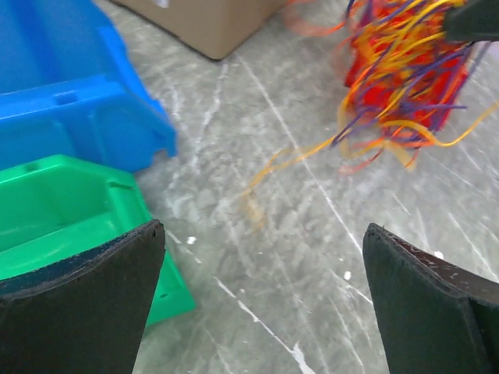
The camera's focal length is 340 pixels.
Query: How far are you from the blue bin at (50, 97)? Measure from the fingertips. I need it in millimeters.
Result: 153 millimeters
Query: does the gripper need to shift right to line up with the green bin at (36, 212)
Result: no
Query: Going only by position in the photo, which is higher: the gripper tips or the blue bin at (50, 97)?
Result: the blue bin at (50, 97)
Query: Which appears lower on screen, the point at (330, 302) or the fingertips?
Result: the point at (330, 302)
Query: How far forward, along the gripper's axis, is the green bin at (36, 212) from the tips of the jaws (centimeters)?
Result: 5.1 centimeters
